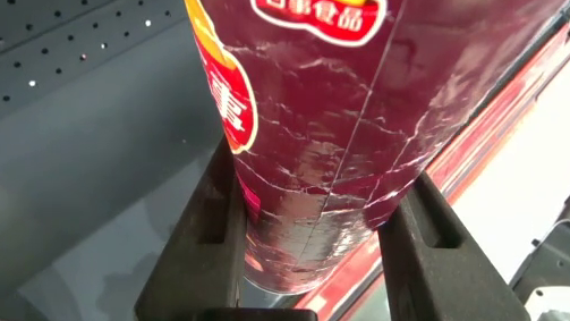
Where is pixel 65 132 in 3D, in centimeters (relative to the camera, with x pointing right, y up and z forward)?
(-19.7, 2.6, 33.0)

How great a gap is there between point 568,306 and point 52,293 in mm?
487

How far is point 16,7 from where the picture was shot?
0.953 feet

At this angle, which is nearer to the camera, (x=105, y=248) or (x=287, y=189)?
(x=287, y=189)

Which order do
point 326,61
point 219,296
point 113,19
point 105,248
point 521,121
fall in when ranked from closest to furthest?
1. point 326,61
2. point 219,296
3. point 105,248
4. point 113,19
5. point 521,121

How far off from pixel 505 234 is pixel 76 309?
456 mm

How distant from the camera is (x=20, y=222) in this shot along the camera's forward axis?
0.285m

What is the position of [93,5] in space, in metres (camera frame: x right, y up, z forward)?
(-0.174, 0.141, 0.333)

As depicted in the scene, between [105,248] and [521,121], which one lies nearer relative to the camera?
[105,248]

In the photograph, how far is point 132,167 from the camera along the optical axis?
12.44 inches

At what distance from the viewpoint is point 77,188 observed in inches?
11.93

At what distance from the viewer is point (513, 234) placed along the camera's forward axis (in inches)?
18.08

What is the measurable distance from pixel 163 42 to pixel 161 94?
7.2cm

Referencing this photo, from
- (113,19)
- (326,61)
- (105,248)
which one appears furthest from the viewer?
(113,19)

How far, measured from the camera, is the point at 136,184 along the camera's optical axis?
30.8cm

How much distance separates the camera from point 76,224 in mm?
288

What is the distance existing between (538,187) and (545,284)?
125 mm

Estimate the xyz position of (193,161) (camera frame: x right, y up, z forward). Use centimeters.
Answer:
(-8.0, 0.0, 32.3)

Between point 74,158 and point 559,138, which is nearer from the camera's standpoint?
point 74,158

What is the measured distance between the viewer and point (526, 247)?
45.1 centimetres

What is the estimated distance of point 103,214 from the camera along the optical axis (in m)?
0.293

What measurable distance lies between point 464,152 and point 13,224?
40.6 cm
